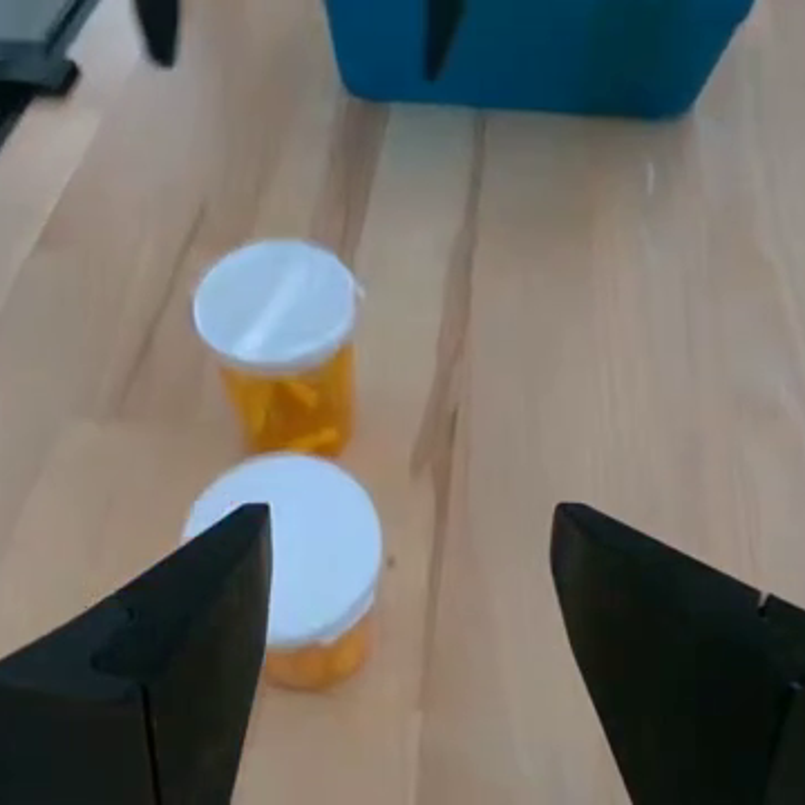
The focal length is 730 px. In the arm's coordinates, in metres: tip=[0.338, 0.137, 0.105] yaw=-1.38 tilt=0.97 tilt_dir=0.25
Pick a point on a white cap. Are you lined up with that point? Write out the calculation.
White cap: pixel (325, 526)
Going straight down, the gripper lands at: (416, 706)
Gap right in the picture ~ -0.019 m
Gap up in the picture ~ 0.024 m
Picture right, in the arm's axes = (cos(yaw), sin(yaw)) = (cos(-1.38), sin(-1.38)) = (0.190, -0.982)
Picture up, in the arm's axes = (-sin(yaw), cos(yaw)) = (0.982, 0.190)
Move = gap right * picture right + gap up * picture up = -0.019 * (0.190, -0.982) + 0.024 * (0.982, 0.190) = (0.020, 0.023) m
New position = tip + move = (0.338, 0.137) + (0.020, 0.023) = (0.358, 0.160) m
Length of the move = sqrt(0.020**2 + 0.023**2) = 0.030 m
Lined up (within 0.02 m)? 0.030 >= 0.02, so no
